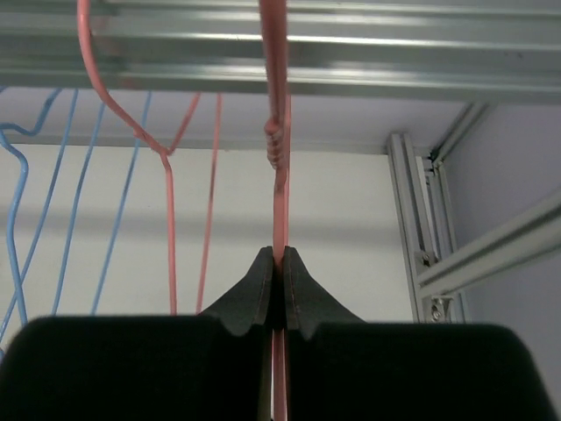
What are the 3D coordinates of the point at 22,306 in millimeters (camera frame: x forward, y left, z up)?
(567, 435, -153)

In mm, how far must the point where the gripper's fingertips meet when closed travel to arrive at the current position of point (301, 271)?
38

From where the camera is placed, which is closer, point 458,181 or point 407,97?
point 407,97

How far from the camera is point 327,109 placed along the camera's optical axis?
0.64 m

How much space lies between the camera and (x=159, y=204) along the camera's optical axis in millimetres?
655

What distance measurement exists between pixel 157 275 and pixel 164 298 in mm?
43

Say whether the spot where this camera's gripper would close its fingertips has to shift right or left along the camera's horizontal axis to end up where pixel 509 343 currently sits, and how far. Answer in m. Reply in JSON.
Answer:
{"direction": "right", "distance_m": 0.023}

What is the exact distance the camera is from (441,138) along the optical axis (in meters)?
0.70

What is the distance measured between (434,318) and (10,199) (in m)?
0.80

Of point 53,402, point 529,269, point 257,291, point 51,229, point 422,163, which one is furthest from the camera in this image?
point 422,163

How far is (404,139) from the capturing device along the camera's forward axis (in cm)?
68.4

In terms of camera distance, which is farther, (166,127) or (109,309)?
(166,127)

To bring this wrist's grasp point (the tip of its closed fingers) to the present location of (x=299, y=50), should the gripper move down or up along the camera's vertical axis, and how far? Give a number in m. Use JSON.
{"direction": "up", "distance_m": 0.083}

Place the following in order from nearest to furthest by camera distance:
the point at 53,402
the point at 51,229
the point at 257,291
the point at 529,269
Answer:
1. the point at 53,402
2. the point at 257,291
3. the point at 529,269
4. the point at 51,229

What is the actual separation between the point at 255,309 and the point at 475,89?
5.20 inches

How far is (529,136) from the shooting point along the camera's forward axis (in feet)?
1.60

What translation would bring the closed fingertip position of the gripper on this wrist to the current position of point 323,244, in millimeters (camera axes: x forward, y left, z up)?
(478, -79, -36)

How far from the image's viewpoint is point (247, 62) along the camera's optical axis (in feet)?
0.47

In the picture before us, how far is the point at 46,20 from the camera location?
5.35 inches

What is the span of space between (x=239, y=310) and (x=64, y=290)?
24.91 inches

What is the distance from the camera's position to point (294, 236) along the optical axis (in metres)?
0.63

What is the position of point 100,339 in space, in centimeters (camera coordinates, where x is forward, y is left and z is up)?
(3.3, 1.7, -1.2)

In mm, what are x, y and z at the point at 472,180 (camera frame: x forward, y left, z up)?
(625, -352, 64)

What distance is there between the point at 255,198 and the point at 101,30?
533mm

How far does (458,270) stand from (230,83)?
40.5 cm

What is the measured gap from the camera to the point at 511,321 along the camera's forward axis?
491 mm

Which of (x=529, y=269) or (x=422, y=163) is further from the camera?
(x=422, y=163)
